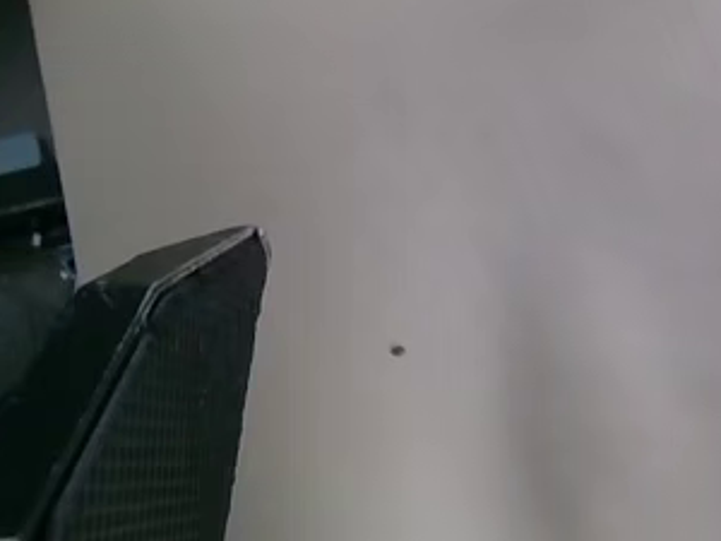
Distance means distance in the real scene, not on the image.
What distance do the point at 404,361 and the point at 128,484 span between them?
12.5cm

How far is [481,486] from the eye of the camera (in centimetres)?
18.1

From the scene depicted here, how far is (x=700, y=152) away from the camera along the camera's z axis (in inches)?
8.28

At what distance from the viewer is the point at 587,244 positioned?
7.92 inches

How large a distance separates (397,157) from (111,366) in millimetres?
148

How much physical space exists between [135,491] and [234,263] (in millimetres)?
30

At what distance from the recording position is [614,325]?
19.3 cm

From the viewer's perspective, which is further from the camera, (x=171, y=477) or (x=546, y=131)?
(x=546, y=131)

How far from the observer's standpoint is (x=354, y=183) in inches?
8.23

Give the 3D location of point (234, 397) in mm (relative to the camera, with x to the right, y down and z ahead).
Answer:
(-12, 12, 93)

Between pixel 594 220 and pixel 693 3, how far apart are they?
7.0 centimetres

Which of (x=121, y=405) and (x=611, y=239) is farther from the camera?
(x=611, y=239)

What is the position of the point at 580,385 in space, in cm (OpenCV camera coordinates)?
(4.4, 2.3, 18.8)

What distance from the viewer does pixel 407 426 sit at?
18.6cm

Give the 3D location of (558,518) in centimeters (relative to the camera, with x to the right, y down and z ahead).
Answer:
(3.7, 4.6, 17.8)

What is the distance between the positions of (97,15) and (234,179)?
58 millimetres

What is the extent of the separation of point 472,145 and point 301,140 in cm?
3.8

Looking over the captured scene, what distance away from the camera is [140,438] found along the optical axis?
71mm

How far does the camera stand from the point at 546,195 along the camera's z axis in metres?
0.207

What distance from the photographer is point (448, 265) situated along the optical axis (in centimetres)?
20.0

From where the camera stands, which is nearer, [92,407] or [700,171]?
[92,407]
